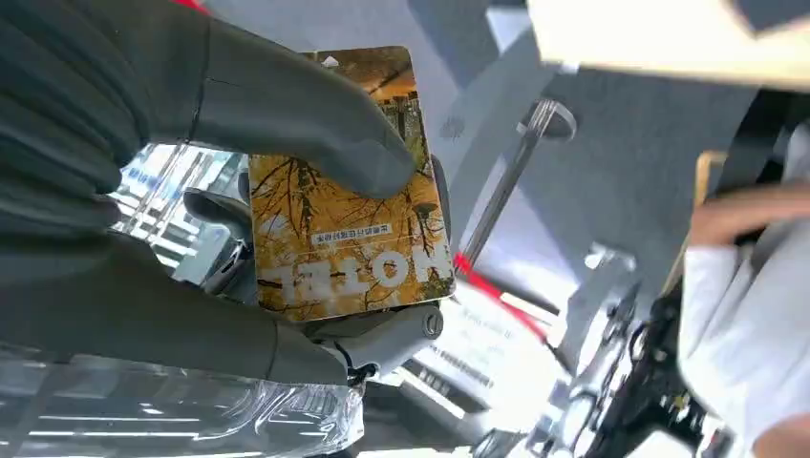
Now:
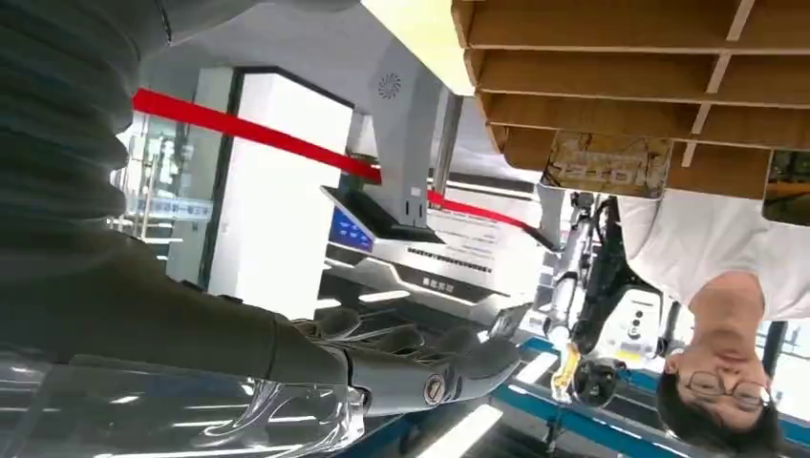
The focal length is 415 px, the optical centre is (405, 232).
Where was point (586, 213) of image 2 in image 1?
[623, 327]
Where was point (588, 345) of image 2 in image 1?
out of view
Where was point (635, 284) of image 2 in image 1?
[664, 427]
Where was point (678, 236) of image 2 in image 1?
[758, 342]
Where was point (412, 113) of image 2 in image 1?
[464, 158]
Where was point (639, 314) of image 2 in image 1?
out of view
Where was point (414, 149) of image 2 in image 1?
[456, 195]
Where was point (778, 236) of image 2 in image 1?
out of view
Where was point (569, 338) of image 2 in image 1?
out of view
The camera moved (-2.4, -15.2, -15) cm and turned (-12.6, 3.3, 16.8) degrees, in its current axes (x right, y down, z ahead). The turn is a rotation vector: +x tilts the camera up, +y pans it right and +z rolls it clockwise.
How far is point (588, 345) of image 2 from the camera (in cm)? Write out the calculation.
Same point in image 1: out of view, so can't triangulate
Estimated depth ≈ 193.1 cm
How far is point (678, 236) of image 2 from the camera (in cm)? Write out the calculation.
Same point in image 1: (758, 342)
Lens distortion: small
With the camera's turn undone = (758, 342) rotated by (12.6, -3.3, -16.8) degrees = (720, 150)
Disparity in y = 150 - 236 = -86 px
Pixels from centre = 150 - 232 = -82 px
Depth = (focal length · move down - pixels from centre · move ahead) / disparity = (415 · (-15.2) - (-82) · (-15)) / (-86) = (-6308 - 1230) / (-86) = -7538 / (-86) = 87.7 cm
